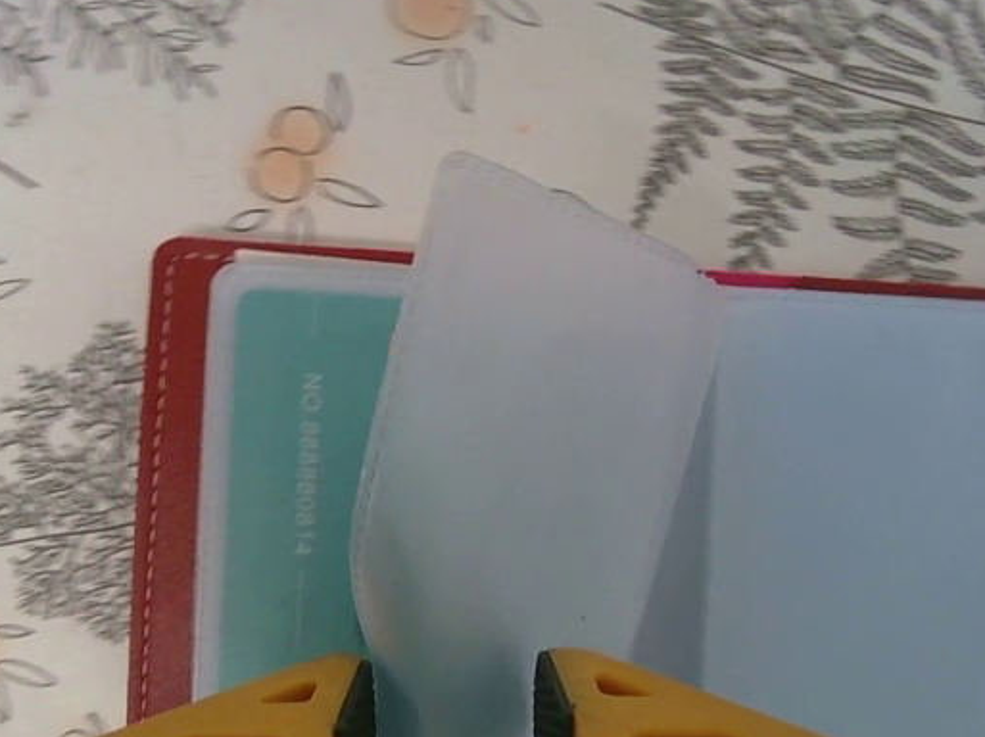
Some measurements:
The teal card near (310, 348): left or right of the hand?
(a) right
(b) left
b
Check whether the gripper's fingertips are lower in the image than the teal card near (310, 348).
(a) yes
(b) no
a
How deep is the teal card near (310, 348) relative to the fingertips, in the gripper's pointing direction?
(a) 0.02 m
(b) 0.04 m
b
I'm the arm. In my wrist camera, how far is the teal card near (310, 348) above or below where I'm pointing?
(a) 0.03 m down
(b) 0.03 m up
b
